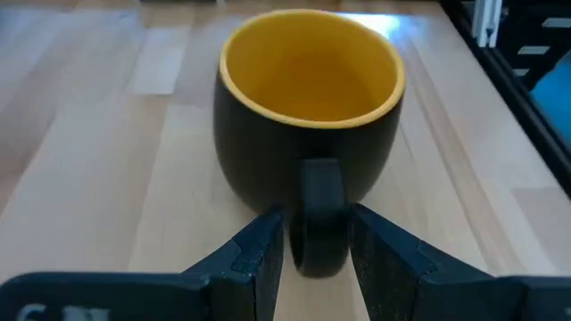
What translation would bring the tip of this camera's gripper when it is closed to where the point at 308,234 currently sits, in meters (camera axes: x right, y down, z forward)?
(-0.003, 0.006, -0.006)

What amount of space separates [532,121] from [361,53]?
0.22 m

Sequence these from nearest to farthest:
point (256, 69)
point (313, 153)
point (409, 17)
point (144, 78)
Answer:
point (313, 153) → point (256, 69) → point (144, 78) → point (409, 17)

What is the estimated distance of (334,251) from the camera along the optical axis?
0.347 ft

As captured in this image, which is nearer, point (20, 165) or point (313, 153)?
point (313, 153)

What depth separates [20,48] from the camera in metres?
0.30

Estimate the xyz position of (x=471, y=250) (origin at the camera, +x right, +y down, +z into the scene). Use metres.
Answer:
(0.128, 0.060, 0.200)

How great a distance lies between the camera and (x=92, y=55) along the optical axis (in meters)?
0.30

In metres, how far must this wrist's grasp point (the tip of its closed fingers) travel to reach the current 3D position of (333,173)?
0.02

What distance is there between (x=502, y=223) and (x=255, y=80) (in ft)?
0.68

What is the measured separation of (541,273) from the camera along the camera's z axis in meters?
0.19

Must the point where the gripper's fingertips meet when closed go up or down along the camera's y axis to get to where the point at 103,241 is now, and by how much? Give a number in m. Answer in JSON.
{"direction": "down", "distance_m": 0.033}

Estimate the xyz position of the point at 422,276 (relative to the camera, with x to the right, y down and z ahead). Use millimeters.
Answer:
(27, 23, 57)

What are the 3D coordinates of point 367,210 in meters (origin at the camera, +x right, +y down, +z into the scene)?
(0.027, 0.016, 0.098)

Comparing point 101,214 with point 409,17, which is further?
point 409,17

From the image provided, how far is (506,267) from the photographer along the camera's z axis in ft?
0.64

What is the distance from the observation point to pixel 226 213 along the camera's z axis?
0.675ft

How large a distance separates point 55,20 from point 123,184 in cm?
25.9

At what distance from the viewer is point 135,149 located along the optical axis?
233 millimetres

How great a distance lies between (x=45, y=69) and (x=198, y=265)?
1.088 feet

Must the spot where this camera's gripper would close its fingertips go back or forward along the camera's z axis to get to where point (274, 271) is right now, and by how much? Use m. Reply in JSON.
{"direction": "back", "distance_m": 0.029}

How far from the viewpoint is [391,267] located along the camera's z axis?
70 millimetres

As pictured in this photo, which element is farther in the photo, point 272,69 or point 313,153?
point 272,69

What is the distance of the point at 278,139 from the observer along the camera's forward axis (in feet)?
0.40

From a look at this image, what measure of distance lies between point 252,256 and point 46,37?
15.20 inches

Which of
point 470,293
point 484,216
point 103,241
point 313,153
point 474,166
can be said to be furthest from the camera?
point 474,166

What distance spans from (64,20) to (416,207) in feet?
1.38
